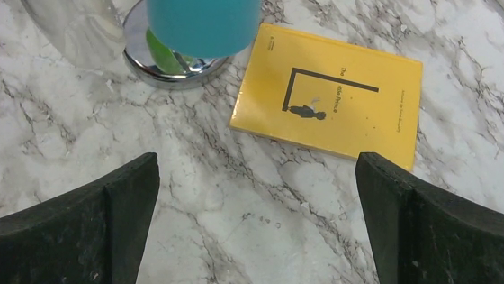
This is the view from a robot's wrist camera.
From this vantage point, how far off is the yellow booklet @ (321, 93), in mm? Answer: ~429 millimeters
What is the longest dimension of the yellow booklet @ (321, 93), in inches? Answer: ~8 inches
